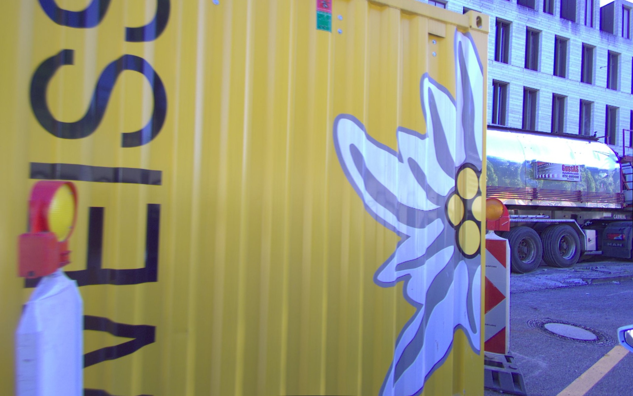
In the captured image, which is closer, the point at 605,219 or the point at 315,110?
the point at 315,110

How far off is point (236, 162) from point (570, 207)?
1098cm

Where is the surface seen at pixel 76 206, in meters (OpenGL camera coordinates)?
(-0.94, -0.02, -1.25)

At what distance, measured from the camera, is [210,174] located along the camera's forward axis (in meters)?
1.40

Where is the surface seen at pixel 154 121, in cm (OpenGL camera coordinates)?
(-74, 34, -146)

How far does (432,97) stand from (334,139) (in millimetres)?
737

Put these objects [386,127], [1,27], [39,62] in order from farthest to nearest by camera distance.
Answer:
[386,127] > [39,62] > [1,27]

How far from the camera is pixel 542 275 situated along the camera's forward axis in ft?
22.8

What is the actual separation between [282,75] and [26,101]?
103 cm

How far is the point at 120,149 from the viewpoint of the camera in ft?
4.10

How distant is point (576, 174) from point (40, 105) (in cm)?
1051

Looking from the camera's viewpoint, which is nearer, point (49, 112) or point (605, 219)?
point (49, 112)

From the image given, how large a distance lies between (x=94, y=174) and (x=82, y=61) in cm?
43

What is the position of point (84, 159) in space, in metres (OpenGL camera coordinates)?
(-0.91, 0.15, -1.26)

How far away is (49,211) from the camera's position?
45.8 inches

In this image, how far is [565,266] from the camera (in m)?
7.48

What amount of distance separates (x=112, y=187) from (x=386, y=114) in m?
1.39

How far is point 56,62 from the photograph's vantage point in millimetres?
1245

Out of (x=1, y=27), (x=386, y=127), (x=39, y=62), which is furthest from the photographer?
(x=386, y=127)

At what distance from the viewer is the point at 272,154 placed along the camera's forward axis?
167 cm

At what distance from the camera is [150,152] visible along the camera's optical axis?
4.35 feet

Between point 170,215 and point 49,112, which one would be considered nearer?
point 49,112

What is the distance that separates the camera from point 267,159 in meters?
1.70
